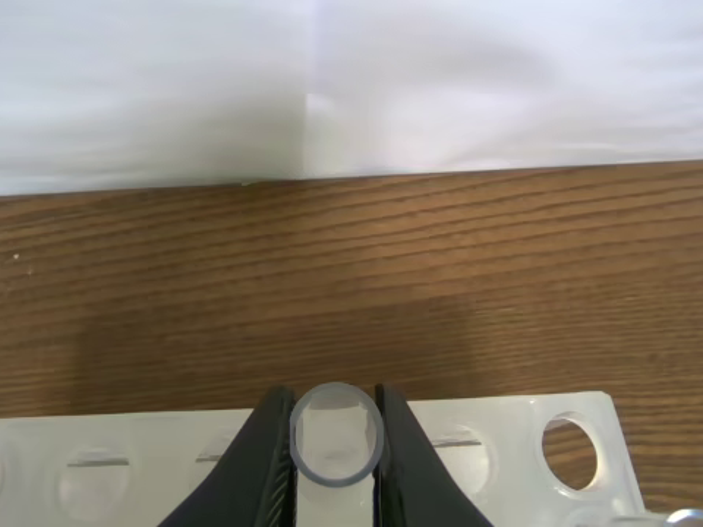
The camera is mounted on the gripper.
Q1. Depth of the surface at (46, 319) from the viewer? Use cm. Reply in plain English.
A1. The camera sees the surface at (46, 319) at a depth of 22.0 centimetres.

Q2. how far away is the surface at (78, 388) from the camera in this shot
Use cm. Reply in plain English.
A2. The depth at the surface at (78, 388) is 20.7 centimetres.

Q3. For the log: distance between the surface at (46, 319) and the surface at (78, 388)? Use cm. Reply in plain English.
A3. The straight-line distance between the surface at (46, 319) and the surface at (78, 388) is 3.9 centimetres.

